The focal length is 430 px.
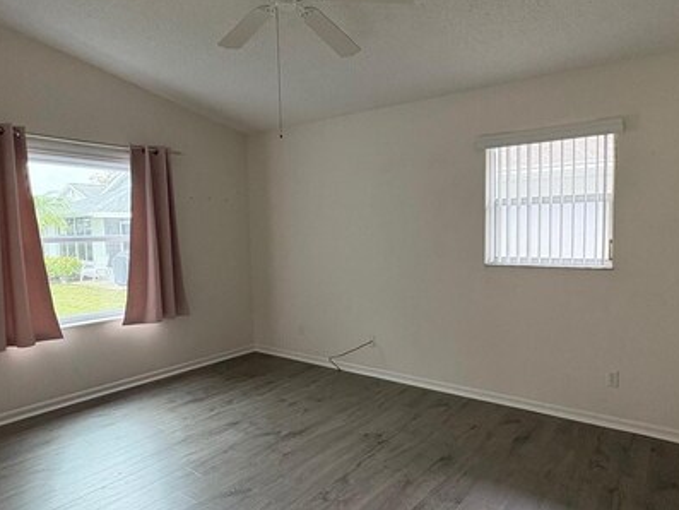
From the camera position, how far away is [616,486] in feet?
6.70

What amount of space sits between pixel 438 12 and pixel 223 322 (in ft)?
12.4

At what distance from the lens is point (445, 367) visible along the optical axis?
3.54m

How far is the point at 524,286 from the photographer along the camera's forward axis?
307cm

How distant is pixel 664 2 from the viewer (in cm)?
203

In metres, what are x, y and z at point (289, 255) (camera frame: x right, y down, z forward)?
(-0.49, 0.02, 4.82)

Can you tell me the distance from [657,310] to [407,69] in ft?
7.87

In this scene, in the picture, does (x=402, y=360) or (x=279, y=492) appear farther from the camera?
(x=402, y=360)

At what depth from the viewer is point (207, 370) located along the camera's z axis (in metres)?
4.57

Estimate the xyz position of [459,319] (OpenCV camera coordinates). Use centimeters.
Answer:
(103, 54, 345)

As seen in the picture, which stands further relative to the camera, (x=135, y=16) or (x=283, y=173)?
(x=283, y=173)

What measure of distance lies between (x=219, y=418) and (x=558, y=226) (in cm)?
288

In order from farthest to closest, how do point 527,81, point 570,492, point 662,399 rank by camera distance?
point 527,81
point 662,399
point 570,492

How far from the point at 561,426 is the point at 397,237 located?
2.00m

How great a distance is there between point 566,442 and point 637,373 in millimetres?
665

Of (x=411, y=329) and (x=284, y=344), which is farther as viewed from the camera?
(x=284, y=344)

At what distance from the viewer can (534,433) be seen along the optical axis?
2.68 m

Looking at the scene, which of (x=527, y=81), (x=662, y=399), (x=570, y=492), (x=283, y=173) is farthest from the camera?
(x=283, y=173)

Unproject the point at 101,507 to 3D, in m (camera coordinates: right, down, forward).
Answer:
(-1.16, 1.28, 2.32)

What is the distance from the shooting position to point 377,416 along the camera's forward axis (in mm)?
3149

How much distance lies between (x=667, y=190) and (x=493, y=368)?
1.76m

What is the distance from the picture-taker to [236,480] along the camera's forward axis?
245 cm

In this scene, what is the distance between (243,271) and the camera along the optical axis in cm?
518
